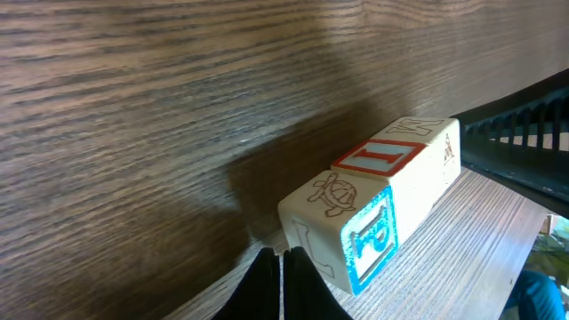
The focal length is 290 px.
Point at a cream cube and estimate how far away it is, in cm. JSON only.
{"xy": [336, 213], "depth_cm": 9.1}
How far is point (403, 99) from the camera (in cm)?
15.7
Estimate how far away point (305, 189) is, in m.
0.109
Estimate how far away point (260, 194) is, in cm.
10.3
